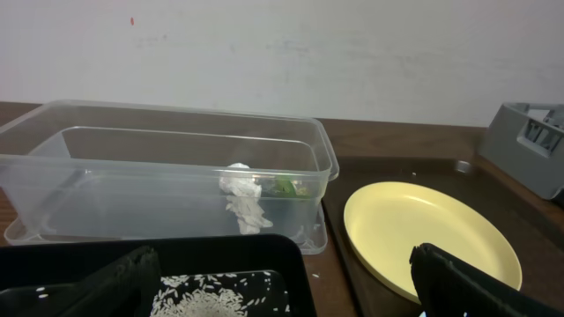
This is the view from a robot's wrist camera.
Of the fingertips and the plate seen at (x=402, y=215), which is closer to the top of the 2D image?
The plate seen at (x=402, y=215) is nearer the top of the 2D image than the fingertips.
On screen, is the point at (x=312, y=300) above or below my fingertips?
In the 2D image, the point at (x=312, y=300) is below the fingertips.
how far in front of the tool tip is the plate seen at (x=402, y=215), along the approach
0.226 meters or so.
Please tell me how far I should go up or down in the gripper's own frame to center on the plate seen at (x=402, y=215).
It's 0.154 meters down in the gripper's frame.
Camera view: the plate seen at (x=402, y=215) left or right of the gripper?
Pretty sure it's right.
